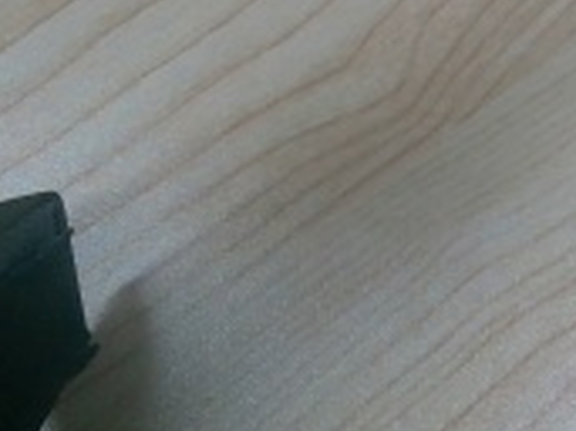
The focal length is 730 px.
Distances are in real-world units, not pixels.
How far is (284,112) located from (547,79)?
1.58 inches

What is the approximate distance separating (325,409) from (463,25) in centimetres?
6.3

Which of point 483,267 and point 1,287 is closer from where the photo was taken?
point 1,287

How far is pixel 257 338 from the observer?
98 mm

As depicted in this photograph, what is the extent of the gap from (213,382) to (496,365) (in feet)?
0.122

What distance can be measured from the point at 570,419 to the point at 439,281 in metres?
0.025

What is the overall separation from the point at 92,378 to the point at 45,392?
0.018 metres

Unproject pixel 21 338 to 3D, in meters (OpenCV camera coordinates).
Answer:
(-0.026, 0.012, 0.078)

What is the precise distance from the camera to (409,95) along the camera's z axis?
110mm

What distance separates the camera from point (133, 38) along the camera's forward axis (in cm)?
12.0

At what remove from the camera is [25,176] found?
11.3 cm

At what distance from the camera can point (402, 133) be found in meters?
0.107

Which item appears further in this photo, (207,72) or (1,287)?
(207,72)

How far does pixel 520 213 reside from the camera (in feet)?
0.328

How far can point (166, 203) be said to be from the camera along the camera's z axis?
0.108 meters

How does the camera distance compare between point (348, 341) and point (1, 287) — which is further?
point (348, 341)

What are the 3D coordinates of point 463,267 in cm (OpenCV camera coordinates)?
(2.4, 0.7, 9.8)

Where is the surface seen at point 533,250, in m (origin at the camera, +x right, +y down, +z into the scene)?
(0.034, 0.005, 0.098)

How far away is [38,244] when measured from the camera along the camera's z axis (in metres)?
0.082

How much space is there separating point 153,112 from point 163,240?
2.1cm

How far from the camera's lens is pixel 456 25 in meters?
0.113
